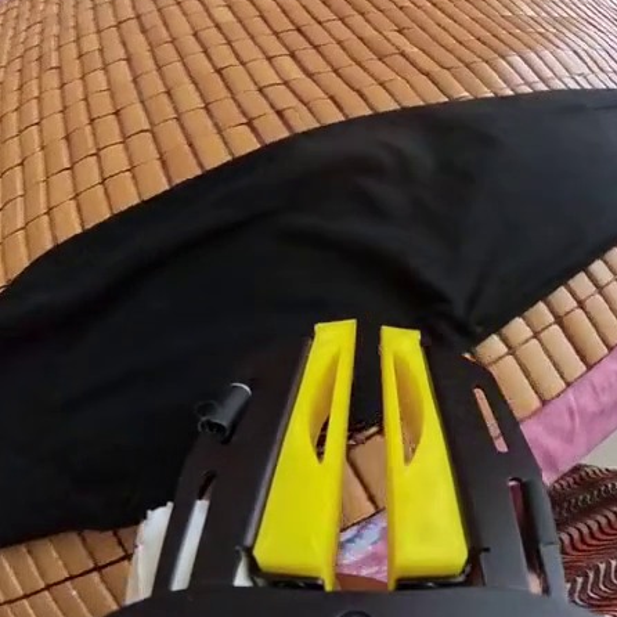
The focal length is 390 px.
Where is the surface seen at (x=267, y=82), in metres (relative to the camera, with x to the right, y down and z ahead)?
(-0.043, -0.206, 0.325)

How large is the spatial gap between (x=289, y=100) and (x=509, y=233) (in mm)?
215

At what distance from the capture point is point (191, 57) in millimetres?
340

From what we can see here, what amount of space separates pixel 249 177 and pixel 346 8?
27.9 cm

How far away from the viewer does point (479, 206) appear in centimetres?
26.5

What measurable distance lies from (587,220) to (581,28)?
1.257 feet

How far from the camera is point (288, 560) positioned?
6.0 centimetres

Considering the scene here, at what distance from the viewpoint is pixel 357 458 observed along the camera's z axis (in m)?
0.22

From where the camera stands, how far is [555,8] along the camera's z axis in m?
0.40

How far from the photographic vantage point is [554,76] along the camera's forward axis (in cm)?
33.0

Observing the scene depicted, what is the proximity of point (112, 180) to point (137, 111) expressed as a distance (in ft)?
0.27

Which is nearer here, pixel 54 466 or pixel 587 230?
pixel 54 466

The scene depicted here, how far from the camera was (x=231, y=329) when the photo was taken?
0.778ft

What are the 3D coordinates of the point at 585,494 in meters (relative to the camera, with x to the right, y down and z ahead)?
(0.401, 0.275, 0.436)

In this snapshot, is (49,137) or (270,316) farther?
(49,137)

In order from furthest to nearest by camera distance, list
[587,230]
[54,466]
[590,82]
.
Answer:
1. [590,82]
2. [587,230]
3. [54,466]

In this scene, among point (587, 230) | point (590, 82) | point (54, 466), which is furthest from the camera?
point (590, 82)

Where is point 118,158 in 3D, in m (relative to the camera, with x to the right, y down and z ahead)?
(-0.160, -0.123, 0.294)

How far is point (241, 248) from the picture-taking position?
0.26 meters

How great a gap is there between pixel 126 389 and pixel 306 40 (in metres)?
0.36

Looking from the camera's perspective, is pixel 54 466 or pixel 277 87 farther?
pixel 277 87

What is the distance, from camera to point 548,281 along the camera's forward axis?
0.25 m

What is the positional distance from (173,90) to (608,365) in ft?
1.43
